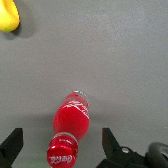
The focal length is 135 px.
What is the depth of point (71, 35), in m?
0.282
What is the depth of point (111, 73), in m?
0.285
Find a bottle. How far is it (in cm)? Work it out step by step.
Pixel: (71, 120)
Edges: (53, 127), (85, 133)
Size in pixels = √((85 - 53)² + (133 - 127)²) = 33 px
Real size ≈ 4.0 cm
Depth = focal length × real size / size in pixels = 135 × 4.0 / 33 = 16.4 cm
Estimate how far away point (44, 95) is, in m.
0.304
